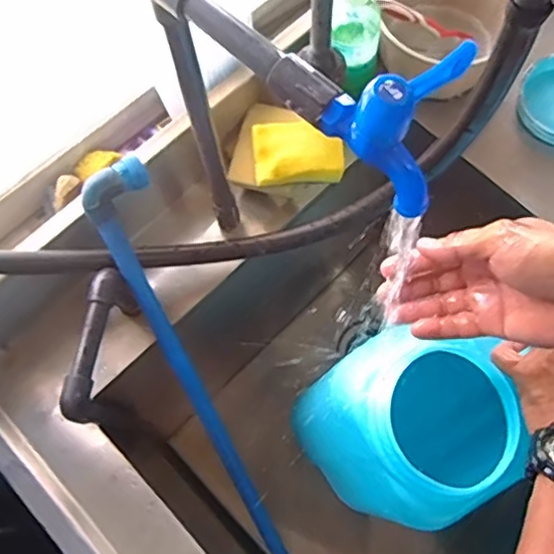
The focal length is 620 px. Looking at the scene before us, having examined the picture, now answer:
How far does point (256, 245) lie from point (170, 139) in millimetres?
144

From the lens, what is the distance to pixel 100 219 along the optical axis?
1.976 feet

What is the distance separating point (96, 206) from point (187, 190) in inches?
6.33

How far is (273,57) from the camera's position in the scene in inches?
14.75

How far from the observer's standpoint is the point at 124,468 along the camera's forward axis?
0.64 m

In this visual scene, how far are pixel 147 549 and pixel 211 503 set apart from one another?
31.5 cm

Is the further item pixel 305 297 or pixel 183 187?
pixel 305 297

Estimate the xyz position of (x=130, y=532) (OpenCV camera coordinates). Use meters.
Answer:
(-0.144, 0.251, 0.612)

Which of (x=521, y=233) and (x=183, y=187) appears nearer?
(x=521, y=233)

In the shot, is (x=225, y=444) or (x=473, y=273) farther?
(x=225, y=444)

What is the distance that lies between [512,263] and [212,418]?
1.379 feet

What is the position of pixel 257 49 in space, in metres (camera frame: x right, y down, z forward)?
(-0.011, -0.138, 0.376)

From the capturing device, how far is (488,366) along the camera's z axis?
0.52m

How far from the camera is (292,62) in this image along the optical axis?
1.203 ft

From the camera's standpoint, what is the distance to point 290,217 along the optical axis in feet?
2.48

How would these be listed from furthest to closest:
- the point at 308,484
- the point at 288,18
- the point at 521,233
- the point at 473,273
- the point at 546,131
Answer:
the point at 308,484 > the point at 288,18 > the point at 546,131 > the point at 473,273 > the point at 521,233

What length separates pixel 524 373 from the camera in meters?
0.49

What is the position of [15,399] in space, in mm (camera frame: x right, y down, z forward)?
(-284, 133, 684)

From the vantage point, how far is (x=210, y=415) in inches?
27.78

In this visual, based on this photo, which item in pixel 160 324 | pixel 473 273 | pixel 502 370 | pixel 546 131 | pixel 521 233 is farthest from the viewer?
pixel 546 131

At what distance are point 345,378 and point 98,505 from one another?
28.8 centimetres

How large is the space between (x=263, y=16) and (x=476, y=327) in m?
0.56

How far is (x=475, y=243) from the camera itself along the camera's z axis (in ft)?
1.38
